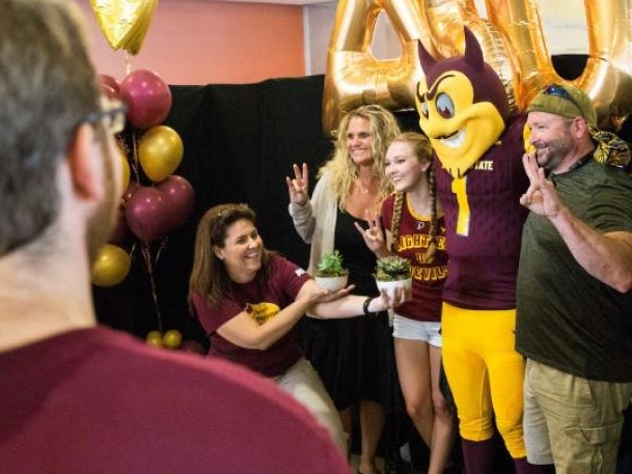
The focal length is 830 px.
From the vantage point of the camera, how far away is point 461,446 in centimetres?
321

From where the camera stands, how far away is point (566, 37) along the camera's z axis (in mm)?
5863

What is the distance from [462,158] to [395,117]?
0.71 metres

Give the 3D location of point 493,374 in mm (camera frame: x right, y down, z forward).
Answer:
(555, 432, 2557)

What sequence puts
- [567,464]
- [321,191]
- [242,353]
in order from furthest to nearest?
[321,191], [242,353], [567,464]

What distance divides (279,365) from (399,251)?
598 millimetres

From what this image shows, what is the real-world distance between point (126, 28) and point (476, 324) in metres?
1.96

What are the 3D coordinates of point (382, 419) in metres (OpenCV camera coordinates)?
(0.27, 0.75, 3.36)

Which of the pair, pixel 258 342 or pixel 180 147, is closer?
pixel 258 342

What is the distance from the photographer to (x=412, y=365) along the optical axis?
9.80ft

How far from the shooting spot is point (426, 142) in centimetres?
288

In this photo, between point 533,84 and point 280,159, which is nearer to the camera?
point 533,84

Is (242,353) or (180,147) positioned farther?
(180,147)

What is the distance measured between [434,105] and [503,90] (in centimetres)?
23

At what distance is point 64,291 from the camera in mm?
672

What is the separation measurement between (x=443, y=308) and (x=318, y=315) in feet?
1.42

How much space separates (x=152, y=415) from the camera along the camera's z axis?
0.62 m

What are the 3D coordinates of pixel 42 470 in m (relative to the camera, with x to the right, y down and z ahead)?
(-0.20, 0.17, 0.61)

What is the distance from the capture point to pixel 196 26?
7.05 metres

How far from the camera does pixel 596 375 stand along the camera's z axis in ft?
7.26

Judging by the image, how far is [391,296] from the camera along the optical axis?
2643mm

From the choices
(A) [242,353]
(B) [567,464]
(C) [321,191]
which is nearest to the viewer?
(B) [567,464]

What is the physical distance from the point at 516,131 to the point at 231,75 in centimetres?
504
